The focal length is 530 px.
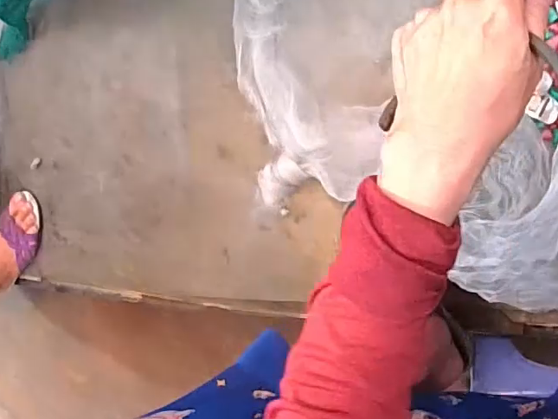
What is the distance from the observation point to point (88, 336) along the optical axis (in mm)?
1047

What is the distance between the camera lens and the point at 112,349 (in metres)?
1.03

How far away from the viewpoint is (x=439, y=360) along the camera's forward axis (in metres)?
0.52

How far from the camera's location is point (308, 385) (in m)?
0.28

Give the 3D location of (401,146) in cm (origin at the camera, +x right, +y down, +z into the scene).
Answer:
(6.0, -3.1, 25.8)

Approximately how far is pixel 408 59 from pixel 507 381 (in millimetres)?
417

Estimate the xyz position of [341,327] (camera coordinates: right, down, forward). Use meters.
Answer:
(0.032, 0.063, 0.277)

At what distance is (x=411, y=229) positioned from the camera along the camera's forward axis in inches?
9.78

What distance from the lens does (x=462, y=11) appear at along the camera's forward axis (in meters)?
0.24

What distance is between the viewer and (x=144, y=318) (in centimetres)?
96.1

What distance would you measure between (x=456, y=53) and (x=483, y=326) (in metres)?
0.42

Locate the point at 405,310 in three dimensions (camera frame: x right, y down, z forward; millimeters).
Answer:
(64, 52, 264)

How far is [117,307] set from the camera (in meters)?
0.97

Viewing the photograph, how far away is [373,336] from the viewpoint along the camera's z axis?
268 millimetres
